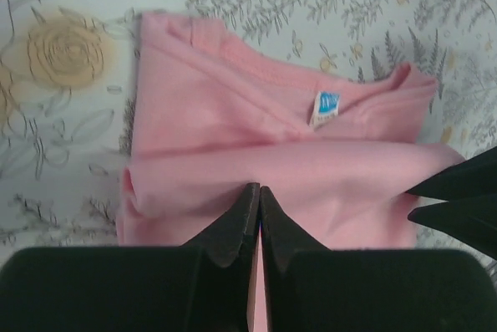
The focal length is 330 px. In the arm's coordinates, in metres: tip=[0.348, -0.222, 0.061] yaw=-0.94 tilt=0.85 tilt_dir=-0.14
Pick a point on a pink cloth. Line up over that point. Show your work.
Pink cloth: pixel (223, 111)
Going straight down, the gripper lands at: (238, 181)
Error right in the image: about 0.004 m
Error up in the image: about 0.032 m
Image right, in the arm's axes = (cos(yaw), sin(yaw)) = (cos(-0.94), sin(-0.94)) = (0.590, -0.808)
Image up, in the arm's axes = (-sin(yaw), cos(yaw)) = (0.808, 0.590)
Move = error right * image right + error up * image up = 0.004 * (0.590, -0.808) + 0.032 * (0.808, 0.590) = (0.028, 0.016) m
Target = tip + move = (0.348, -0.222) + (0.028, 0.016) = (0.376, -0.206) m
Distance to move = sqrt(0.028^2 + 0.016^2) = 0.032 m
Lined up already (within 0.02 m)? 0.032 >= 0.02, so no
